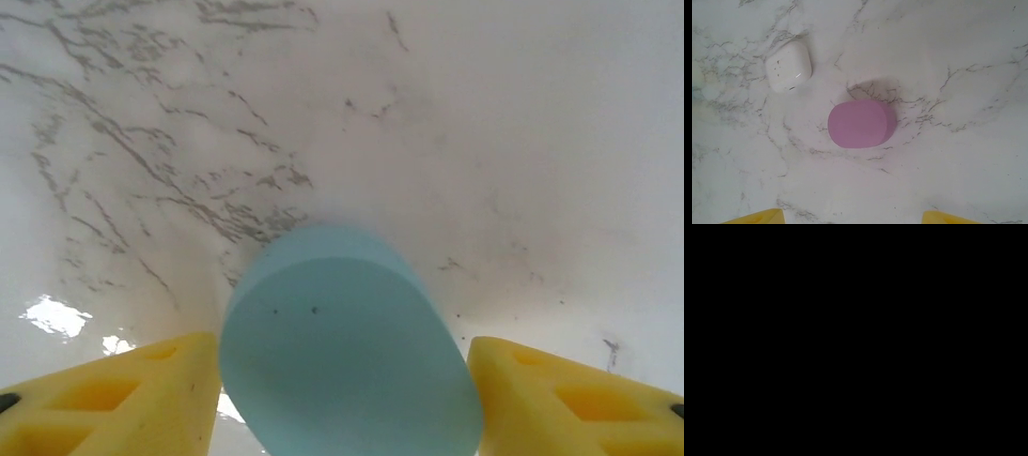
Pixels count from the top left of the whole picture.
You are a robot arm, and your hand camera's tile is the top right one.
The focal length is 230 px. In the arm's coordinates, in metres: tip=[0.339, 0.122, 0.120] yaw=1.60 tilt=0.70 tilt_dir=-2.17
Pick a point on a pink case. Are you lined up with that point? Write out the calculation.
Pink case: pixel (861, 123)
Spot straight below the gripper: (931, 170)
Offset right in the picture ~ -0.049 m
Offset up in the picture ~ 0.036 m
Picture right, in the arm's axes = (cos(yaw), sin(yaw)) = (cos(1.60), sin(1.60)) = (-0.029, 1.000)
Picture up, in the arm's axes = (-sin(yaw), cos(yaw)) = (-1.000, -0.029)
Move = offset right * picture right + offset up * picture up = -0.049 * (-0.029, 1.000) + 0.036 * (-1.000, -0.029) = (-0.035, -0.050) m
Target = tip + move = (0.339, 0.122) + (-0.035, -0.050) = (0.304, 0.072) m
Length of the move = sqrt((-0.035)**2 + (-0.050)**2) = 0.061 m
Lined up (within 0.02 m)? 0.061 >= 0.02, so no
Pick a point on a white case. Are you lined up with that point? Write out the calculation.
White case: pixel (787, 66)
Spot straight below the gripper: (931, 170)
Offset right in the picture ~ -0.140 m
Offset up in the picture ~ 0.094 m
Picture right, in the arm's axes = (cos(yaw), sin(yaw)) = (cos(1.60), sin(1.60)) = (-0.029, 1.000)
Picture up, in the arm's axes = (-sin(yaw), cos(yaw)) = (-1.000, -0.029)
Move = offset right * picture right + offset up * picture up = -0.140 * (-0.029, 1.000) + 0.094 * (-1.000, -0.029) = (-0.090, -0.143) m
Target = tip + move = (0.339, 0.122) + (-0.090, -0.143) = (0.249, -0.021) m
Length of the move = sqrt((-0.090)**2 + (-0.143)**2) = 0.169 m
Lined up (within 0.02 m)? 0.169 >= 0.02, so no
